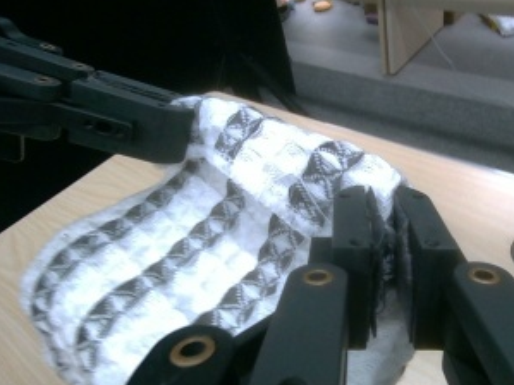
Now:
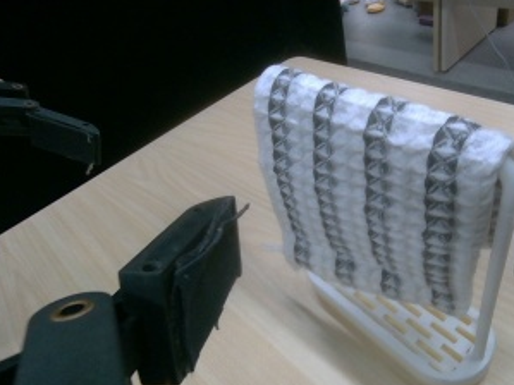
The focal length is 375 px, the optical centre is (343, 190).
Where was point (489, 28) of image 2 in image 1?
[434, 28]
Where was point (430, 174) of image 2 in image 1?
out of view
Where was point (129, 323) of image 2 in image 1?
on the gripper
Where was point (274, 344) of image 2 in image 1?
out of view
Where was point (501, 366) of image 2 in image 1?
out of view
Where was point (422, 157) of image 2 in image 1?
out of view
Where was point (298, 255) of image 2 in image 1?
out of view
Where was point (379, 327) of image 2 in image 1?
out of view
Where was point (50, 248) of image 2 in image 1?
out of view
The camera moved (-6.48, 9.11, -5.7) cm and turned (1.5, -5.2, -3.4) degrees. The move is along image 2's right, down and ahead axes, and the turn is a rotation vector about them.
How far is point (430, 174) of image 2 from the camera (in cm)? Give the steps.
Match in image 1: out of view, so can't triangulate
Depth ~ 15.2 cm
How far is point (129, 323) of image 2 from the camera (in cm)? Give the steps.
Match in image 1: it moves with the camera, so can't triangulate
Depth ~ 6.2 cm
